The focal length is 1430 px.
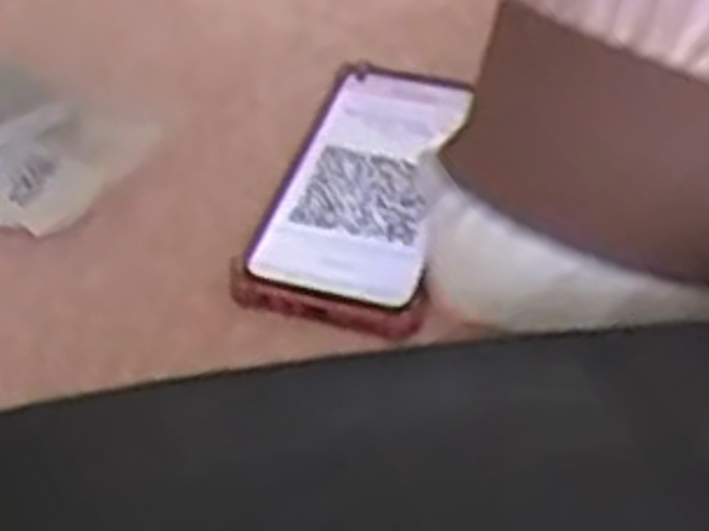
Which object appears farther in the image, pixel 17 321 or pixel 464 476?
pixel 17 321

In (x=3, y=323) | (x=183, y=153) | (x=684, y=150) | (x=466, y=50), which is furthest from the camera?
(x=466, y=50)

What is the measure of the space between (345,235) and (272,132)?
83mm

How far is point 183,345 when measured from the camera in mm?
575

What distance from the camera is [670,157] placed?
0.311m

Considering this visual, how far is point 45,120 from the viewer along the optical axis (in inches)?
24.73

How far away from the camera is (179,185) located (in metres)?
0.624

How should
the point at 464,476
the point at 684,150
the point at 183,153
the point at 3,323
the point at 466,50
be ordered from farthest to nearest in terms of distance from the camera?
the point at 466,50 > the point at 183,153 > the point at 3,323 > the point at 684,150 > the point at 464,476

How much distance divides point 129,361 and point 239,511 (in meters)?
0.372

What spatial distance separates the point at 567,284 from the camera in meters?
0.316

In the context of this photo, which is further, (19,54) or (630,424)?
(19,54)

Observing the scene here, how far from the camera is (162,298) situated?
0.584 meters

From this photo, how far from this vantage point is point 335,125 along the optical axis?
2.170 feet

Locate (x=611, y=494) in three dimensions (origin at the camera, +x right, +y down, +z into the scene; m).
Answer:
(0.038, 0.034, 0.215)

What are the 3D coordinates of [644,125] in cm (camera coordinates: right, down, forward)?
(6.0, -2.9, 30.7)

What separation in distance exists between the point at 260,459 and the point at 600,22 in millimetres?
146

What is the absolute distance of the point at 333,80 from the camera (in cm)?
69.7

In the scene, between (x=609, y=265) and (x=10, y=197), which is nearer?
(x=609, y=265)

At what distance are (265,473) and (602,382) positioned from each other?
5.7 centimetres

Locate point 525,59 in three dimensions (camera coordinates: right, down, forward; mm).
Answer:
(38, -46, 335)

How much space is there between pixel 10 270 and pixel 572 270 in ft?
1.088

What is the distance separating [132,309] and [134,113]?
11.1 cm

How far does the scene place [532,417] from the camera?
22.5cm
